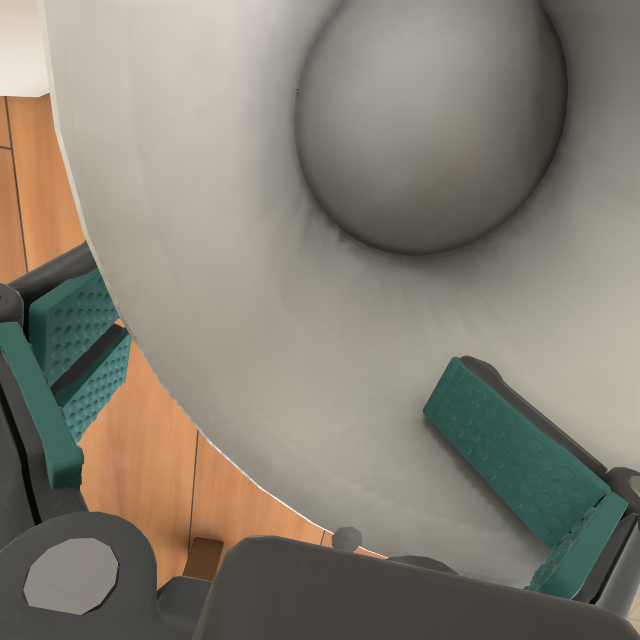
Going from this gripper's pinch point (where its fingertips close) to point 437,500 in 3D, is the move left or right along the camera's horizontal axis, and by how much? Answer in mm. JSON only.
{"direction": "right", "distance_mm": 35}

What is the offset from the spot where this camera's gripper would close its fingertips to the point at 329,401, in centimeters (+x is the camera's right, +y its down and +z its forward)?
(0.8, 0.6, -2.4)

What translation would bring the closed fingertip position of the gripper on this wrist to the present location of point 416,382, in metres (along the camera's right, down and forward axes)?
(0.038, 0.006, 0.009)

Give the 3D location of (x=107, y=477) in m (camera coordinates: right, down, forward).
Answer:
(-0.196, 0.146, 0.394)

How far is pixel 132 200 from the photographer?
6.9cm

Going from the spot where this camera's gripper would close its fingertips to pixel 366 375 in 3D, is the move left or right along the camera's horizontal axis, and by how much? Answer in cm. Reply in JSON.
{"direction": "right", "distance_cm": 2.0}

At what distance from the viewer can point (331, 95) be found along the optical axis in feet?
0.806

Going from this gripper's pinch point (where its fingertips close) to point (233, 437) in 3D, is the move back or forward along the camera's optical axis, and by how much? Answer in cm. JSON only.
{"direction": "back", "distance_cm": 5.2}

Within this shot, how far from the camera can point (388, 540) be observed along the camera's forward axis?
94 mm

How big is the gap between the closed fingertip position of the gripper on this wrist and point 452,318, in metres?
0.094

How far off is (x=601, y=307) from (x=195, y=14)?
0.547 feet

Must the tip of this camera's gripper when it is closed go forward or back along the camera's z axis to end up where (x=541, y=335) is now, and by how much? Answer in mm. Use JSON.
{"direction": "forward", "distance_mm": 36}

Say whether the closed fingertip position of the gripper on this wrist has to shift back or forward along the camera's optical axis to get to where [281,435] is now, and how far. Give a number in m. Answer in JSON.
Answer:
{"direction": "back", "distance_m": 0.043}

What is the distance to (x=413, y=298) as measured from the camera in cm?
21.7

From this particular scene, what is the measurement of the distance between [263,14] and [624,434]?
153 millimetres

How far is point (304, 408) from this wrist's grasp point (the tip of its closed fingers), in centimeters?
3.3

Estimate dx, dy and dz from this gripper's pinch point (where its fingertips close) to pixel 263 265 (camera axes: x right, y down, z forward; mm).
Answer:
(-10, -30, -16)

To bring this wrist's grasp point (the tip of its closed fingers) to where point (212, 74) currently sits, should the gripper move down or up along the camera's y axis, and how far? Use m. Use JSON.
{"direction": "up", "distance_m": 0.066}

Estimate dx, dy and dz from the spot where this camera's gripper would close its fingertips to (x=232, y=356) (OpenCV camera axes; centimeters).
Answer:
(-1.3, -0.7, -4.6)

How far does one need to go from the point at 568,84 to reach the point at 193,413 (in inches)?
10.74
